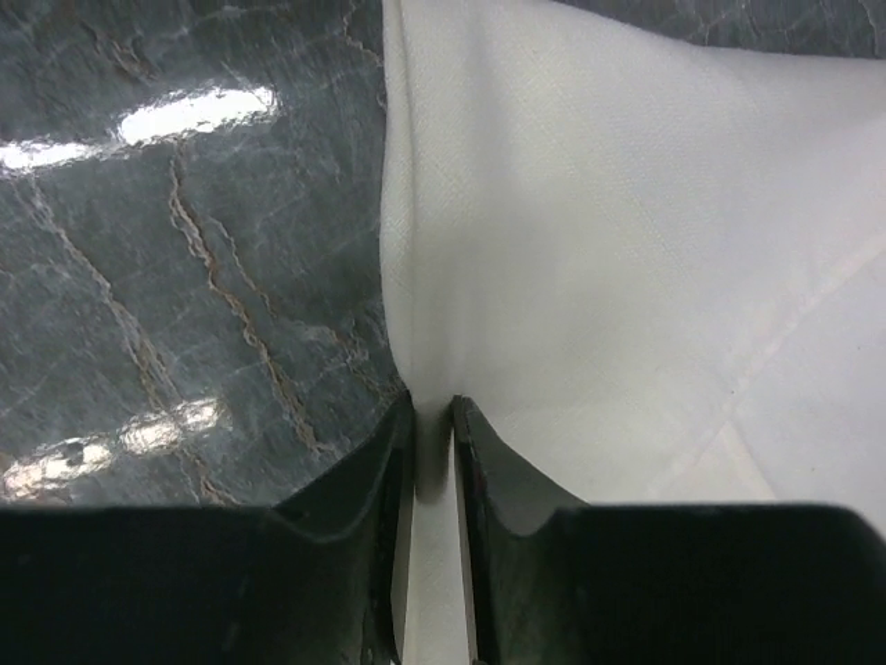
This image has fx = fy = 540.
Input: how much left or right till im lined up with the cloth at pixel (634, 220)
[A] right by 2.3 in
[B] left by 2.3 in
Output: [A] right by 2.3 in
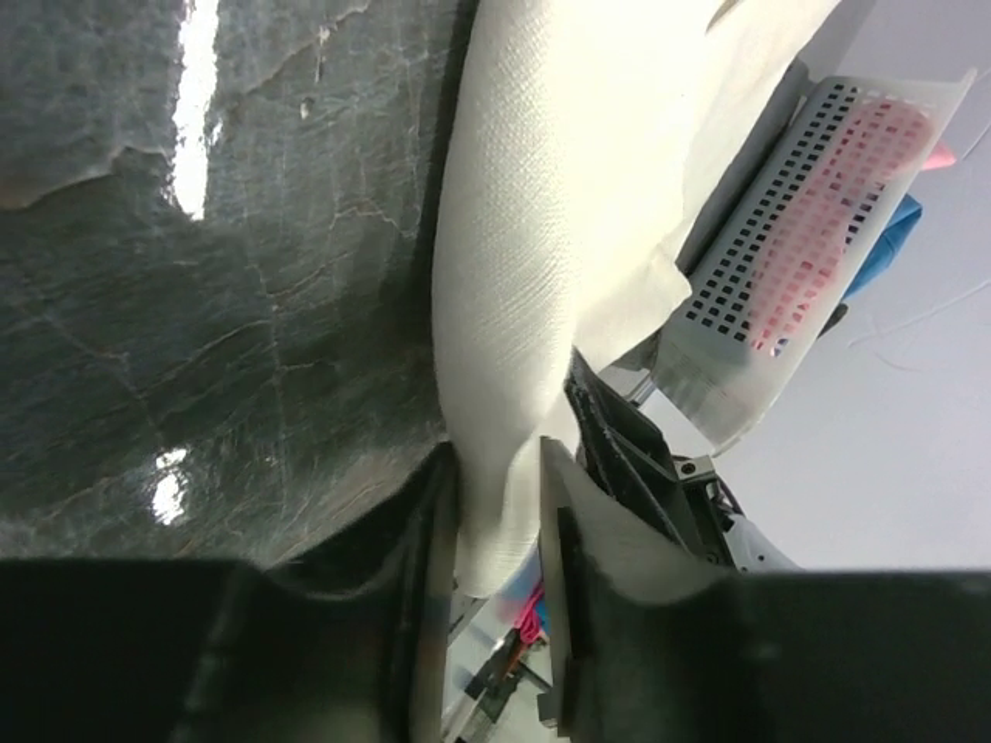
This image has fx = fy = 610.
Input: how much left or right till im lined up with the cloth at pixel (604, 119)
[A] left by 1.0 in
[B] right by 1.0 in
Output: [B] right by 1.0 in
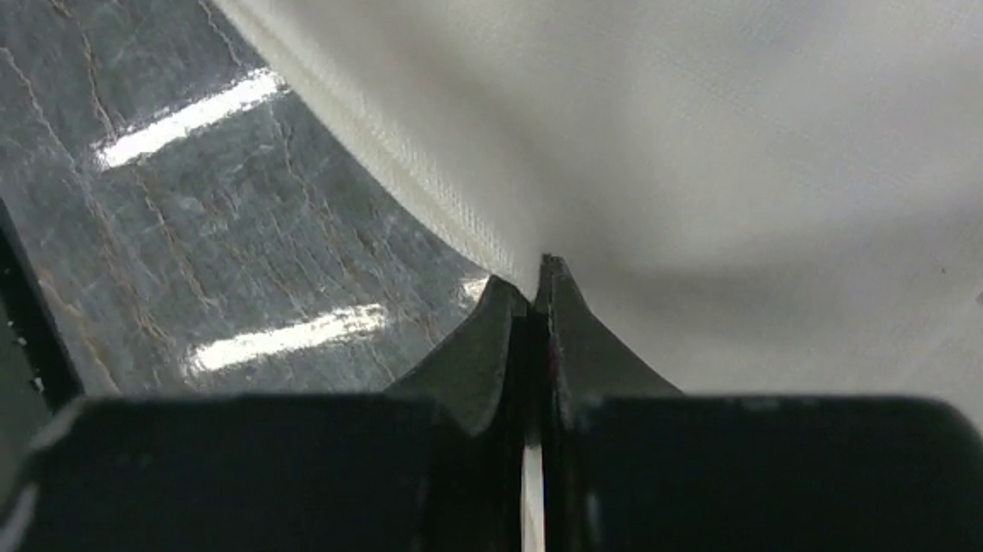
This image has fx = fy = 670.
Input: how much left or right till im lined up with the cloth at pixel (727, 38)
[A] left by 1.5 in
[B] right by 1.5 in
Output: [B] right by 1.5 in
